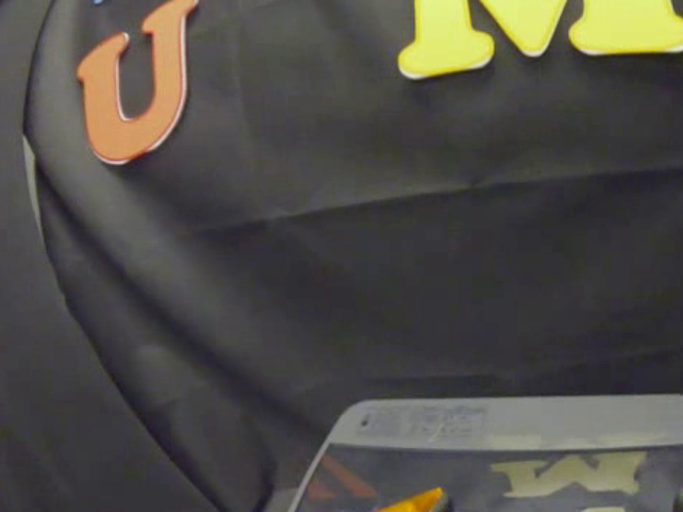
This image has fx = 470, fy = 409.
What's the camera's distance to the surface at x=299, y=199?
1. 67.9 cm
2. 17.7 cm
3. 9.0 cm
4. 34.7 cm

1

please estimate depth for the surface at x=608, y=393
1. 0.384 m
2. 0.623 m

2

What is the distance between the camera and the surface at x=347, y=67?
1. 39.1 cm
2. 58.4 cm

2

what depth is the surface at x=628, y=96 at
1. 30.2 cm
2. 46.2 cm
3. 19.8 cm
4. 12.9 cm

2

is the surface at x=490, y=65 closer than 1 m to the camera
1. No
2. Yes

2

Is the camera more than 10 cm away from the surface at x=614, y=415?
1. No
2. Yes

2

